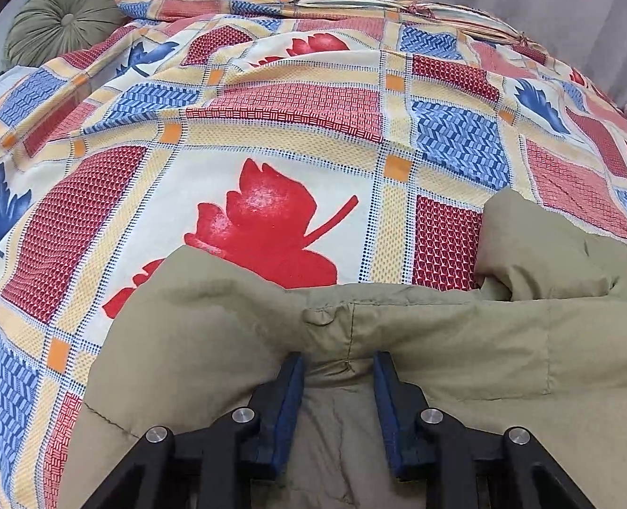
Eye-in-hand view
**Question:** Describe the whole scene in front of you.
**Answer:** Two dark grippers at the bottom of the view are at a piece of olive-khaki fabric with seams. Behind it lies a rumpled cover with a patchwork pattern of red, blue, yellow and white patches and large red and blue leaves. A round, pleated green cushion-like object sits at the top left.

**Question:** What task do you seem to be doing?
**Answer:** Handling an olive-khaki fabric item

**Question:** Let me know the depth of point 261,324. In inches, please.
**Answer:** 4.2

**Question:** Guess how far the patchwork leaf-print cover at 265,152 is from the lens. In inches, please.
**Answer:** 7.5

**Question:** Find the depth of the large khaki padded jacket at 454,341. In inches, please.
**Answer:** 3.8

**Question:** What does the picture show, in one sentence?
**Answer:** Two dark gripper ends are at a seamed olive-khaki fabric item lying on a colourful patchwork cover printed with leaves.

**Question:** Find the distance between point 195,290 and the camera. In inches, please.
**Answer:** 4.1

